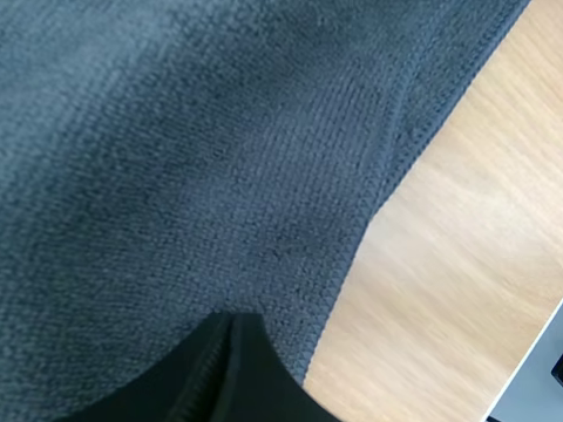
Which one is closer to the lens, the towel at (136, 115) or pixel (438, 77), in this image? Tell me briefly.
Of the towel at (136, 115) and pixel (438, 77), the camera is closer to the towel at (136, 115).

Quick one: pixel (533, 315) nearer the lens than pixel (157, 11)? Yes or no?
No

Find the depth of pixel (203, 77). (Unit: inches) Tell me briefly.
The depth of pixel (203, 77) is 4.6 inches.

